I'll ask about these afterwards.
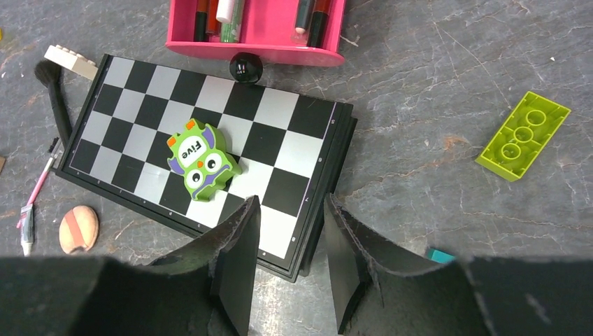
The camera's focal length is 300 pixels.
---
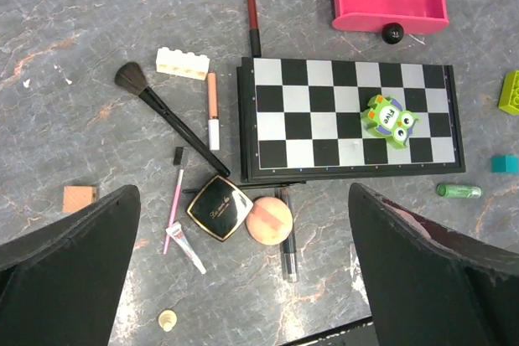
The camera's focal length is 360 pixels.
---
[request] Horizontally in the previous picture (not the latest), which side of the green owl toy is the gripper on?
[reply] Right.
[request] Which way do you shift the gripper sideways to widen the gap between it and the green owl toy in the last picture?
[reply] Left.
